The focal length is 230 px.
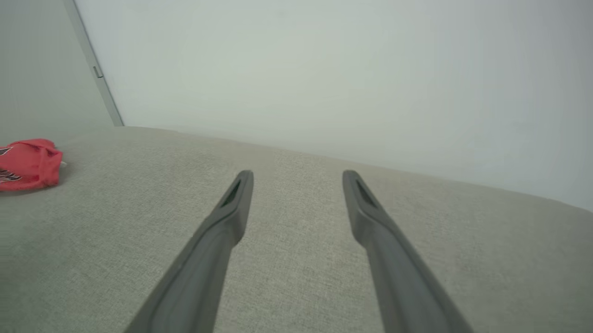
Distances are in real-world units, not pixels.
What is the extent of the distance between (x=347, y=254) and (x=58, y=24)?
96.6 cm

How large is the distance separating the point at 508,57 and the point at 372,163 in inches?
13.22

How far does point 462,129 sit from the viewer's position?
48.3 cm

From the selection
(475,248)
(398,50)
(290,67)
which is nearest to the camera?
(475,248)

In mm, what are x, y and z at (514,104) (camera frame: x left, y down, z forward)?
(-437, -119, 430)

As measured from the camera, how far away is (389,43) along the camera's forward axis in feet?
1.48

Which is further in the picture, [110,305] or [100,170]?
[100,170]

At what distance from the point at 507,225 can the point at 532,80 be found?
312mm

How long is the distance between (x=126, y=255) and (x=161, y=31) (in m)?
0.61

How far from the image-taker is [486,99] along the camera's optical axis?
44.2 centimetres

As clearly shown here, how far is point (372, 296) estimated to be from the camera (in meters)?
0.21

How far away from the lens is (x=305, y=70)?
52.8cm

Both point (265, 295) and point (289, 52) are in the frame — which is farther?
point (289, 52)

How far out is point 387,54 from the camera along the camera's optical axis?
1.511 ft

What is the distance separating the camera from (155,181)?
0.35 metres

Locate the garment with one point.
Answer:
(28, 164)

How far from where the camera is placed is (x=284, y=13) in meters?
0.48

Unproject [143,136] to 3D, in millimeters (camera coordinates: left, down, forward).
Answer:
(355, -65, 526)
